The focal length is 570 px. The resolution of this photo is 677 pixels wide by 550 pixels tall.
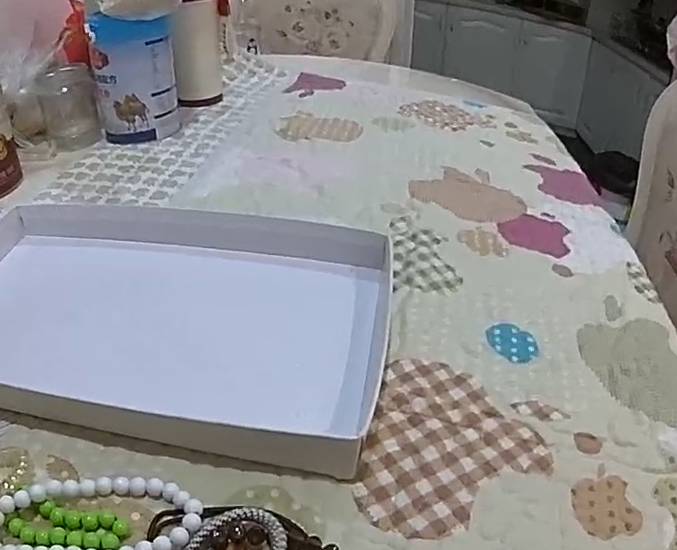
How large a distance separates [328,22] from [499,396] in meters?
1.442

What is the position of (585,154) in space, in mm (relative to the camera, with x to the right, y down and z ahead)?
(1397, -725, 2918)

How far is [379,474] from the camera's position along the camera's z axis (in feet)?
0.957

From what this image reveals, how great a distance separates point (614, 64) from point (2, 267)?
3071 mm

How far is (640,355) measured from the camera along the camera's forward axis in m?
0.399

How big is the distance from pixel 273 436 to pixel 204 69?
2.071 feet

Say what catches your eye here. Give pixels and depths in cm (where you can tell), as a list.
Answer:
- white strand (77,504)
- empty white tray (348,452): 27.2 cm

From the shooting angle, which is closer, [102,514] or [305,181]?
[102,514]

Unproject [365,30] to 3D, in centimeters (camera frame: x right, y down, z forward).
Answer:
(10.5, -72.5, 155.8)

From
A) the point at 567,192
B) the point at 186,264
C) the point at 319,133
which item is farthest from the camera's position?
the point at 319,133

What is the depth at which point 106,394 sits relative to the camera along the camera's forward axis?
1.043 ft

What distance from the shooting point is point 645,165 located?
96.2 centimetres

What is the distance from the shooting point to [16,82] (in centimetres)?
63.7

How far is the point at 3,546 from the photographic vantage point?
0.736 feet

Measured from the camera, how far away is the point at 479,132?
2.509ft

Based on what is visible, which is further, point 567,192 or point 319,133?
point 319,133

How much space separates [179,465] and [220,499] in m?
0.033

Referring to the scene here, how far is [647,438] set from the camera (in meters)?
0.330
